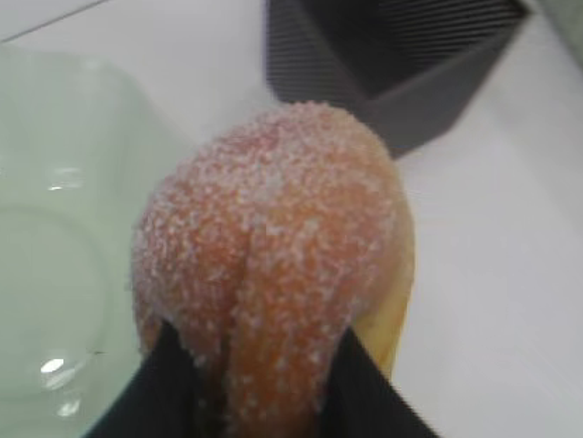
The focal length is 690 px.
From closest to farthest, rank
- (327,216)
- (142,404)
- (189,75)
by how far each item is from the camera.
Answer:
1. (142,404)
2. (327,216)
3. (189,75)

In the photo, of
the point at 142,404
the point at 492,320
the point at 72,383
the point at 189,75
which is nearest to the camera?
the point at 142,404

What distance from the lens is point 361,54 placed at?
35.7cm

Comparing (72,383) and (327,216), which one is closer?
(327,216)

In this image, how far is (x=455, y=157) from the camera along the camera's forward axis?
355 mm

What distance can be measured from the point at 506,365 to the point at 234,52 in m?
0.204

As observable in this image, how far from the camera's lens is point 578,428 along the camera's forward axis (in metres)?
0.324

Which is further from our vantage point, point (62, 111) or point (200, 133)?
point (200, 133)

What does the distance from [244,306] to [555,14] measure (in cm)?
32.2

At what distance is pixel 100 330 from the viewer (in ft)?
1.043

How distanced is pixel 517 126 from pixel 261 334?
293mm

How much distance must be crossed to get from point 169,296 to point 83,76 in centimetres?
22.2

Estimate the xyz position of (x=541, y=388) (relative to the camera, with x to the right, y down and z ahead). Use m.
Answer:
(0.112, 0.076, 0.327)

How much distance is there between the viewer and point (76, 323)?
0.319m

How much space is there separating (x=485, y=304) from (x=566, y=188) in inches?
2.89

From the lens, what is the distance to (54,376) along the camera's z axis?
0.313m

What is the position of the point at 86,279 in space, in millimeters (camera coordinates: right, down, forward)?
(-97, 29, 325)

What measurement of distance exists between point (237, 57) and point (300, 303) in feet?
0.921

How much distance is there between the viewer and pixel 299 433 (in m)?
0.100

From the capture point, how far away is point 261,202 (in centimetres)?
11.1

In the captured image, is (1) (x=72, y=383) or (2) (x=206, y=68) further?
(2) (x=206, y=68)

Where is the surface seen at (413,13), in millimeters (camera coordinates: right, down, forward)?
(56, -95, 321)

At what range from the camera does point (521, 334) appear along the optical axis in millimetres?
333
